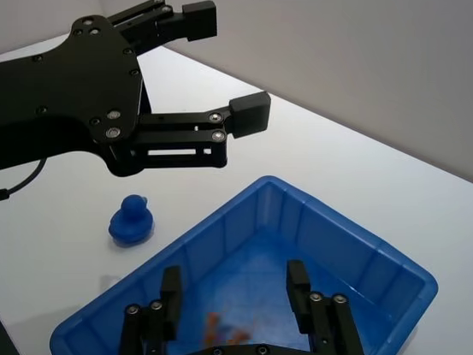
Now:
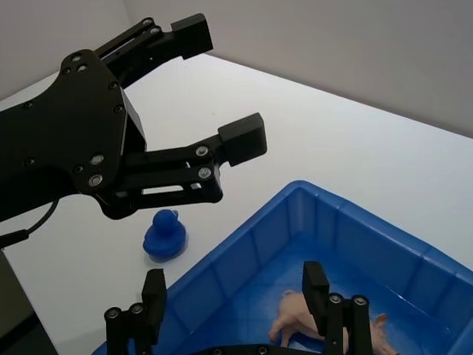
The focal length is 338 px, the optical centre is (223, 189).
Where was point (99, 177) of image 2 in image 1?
[117, 130]
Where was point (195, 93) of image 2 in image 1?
[167, 87]
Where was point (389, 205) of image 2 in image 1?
[345, 208]
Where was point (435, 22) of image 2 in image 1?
[394, 50]
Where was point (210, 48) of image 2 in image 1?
[214, 34]
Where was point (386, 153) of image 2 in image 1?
[344, 162]
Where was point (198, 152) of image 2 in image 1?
[212, 118]
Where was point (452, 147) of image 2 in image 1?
[399, 162]
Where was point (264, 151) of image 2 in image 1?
[263, 129]
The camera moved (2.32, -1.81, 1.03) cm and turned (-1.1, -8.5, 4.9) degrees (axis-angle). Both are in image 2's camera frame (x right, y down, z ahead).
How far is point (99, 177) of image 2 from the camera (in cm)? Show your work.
In image 1: (117, 130)
Lens distortion: small
With the camera's turn undone = (117, 130) rotated by (1.1, 8.5, -4.9) degrees = (165, 132)
Disparity in x = 165 - 99 = 66 px
Pixels from centre = 165 - 223 = -58 px
Depth = (focal length * move right - pixels from centre * move ahead) / disparity = (338 * 2.32 - (-58) * 1.03) / 66 = (784.16 - (-59.74)) / 66 = 843.9 / 66 = 12.8 cm
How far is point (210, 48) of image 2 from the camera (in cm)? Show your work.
In image 1: (214, 34)
Lens distortion: small
With the camera's turn undone = (214, 34) rotated by (1.1, 8.5, -4.9) degrees = (251, 25)
Disparity in x = 251 - 210 = 41 px
Pixels from centre = 251 - 223 = 28 px
Depth = (focal length * move right - pixels from centre * move ahead) / disparity = (338 * 2.32 - 28 * 1.03) / 41 = (784.16 - 28.84) / 41 = 755.32 / 41 = 18.4 cm
